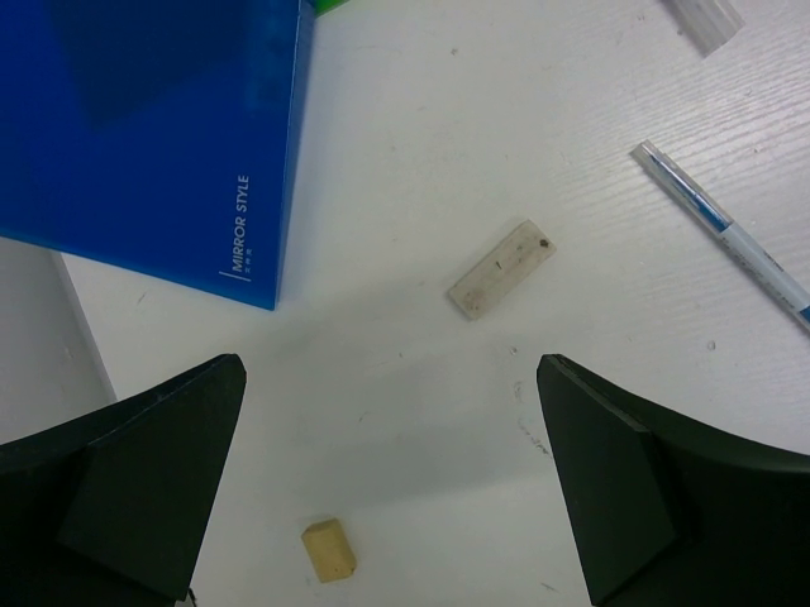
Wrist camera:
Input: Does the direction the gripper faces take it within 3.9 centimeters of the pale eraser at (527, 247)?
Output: no
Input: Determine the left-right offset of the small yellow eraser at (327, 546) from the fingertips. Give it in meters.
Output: 0.042 meters left
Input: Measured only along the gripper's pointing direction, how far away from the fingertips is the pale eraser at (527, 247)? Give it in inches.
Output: 3.6 inches
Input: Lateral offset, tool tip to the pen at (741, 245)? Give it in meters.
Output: 0.155 meters right
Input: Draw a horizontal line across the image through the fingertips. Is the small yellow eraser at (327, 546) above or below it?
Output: below
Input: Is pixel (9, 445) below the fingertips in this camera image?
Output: yes
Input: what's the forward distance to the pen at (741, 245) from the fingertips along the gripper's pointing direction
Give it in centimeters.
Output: 7.9 centimeters
